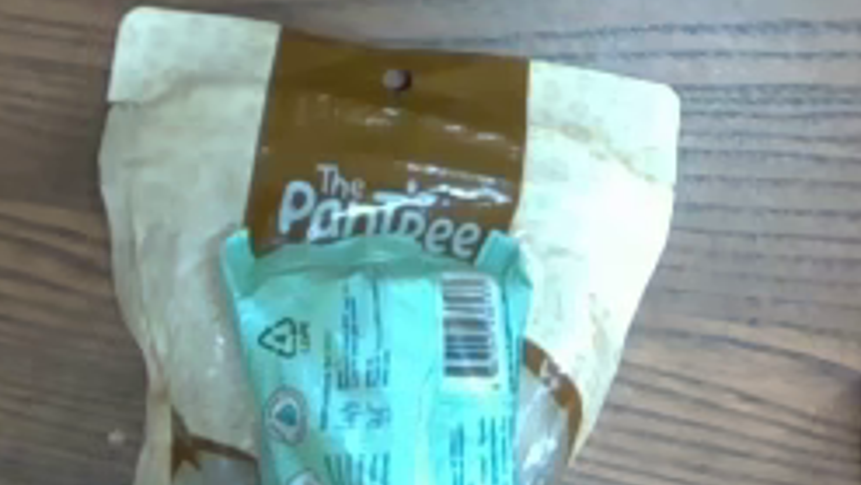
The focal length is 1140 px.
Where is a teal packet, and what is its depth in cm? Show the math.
Pixel: (378, 322)
Edge pixels: (261, 475), (515, 469)
Span in pixels = sqrt((515 - 261)^2 + (475 - 469)^2) = 254 px
Real span ≈ 6.0 cm
Depth = focal length * real span / span in pixels = 1140 * 6.0 / 254 = 26.9 cm
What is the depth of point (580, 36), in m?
0.31
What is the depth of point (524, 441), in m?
0.28
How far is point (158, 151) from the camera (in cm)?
29.5
